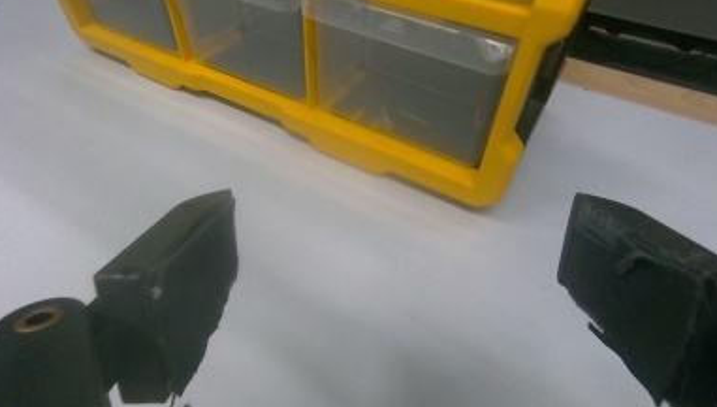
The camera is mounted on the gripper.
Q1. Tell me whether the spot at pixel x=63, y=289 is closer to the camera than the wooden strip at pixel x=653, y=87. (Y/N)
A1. Y

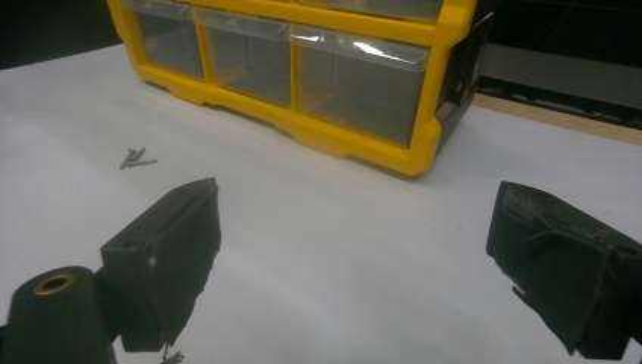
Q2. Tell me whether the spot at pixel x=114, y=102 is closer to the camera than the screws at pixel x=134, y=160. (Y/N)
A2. N

